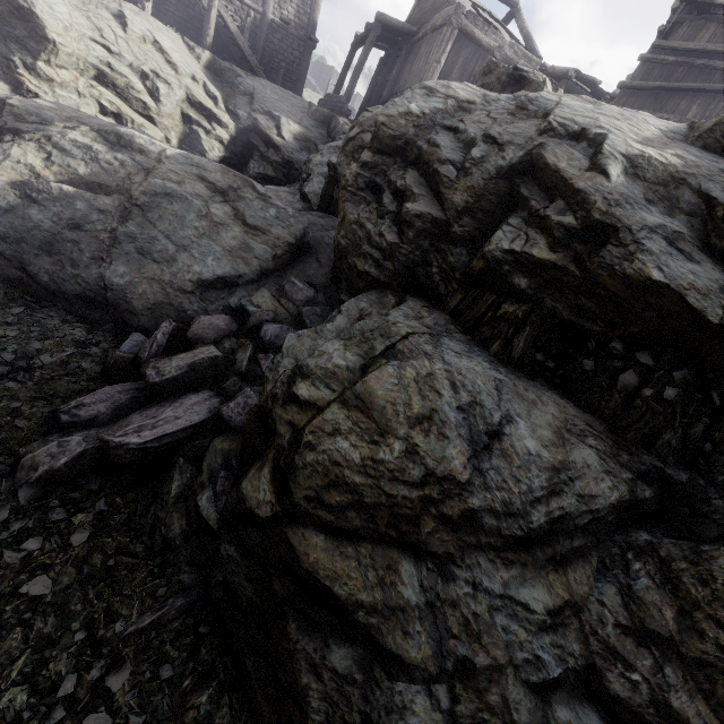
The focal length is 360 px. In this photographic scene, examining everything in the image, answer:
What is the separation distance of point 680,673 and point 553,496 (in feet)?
4.55

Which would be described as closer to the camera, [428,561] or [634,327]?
[428,561]

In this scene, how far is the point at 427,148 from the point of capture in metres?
5.53

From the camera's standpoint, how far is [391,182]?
5.96 m

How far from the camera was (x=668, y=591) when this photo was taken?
112 inches

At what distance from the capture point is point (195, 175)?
7125 mm

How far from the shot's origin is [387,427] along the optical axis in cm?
302

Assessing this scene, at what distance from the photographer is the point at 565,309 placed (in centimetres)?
398

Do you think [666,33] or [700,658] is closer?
[700,658]

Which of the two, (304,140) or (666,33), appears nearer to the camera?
(666,33)

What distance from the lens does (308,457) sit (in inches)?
115

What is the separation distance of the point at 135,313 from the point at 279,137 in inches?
476

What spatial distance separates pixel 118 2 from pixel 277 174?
7.00m

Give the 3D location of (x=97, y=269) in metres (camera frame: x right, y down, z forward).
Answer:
(-4.64, -1.62, 6.36)

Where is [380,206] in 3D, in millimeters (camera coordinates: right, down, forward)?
(304, -2536, 5902)

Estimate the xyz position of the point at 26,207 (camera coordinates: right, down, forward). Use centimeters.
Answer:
(-580, -267, 626)

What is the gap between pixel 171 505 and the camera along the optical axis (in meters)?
4.05

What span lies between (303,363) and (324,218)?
21.8ft

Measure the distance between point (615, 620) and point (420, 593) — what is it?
1571 mm

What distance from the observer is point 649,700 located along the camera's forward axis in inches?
101

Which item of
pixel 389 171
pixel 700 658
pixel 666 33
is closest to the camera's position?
pixel 700 658

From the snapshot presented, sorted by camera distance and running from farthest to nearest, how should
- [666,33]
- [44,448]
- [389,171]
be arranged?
1. [666,33]
2. [389,171]
3. [44,448]

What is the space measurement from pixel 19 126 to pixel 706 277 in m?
10.8
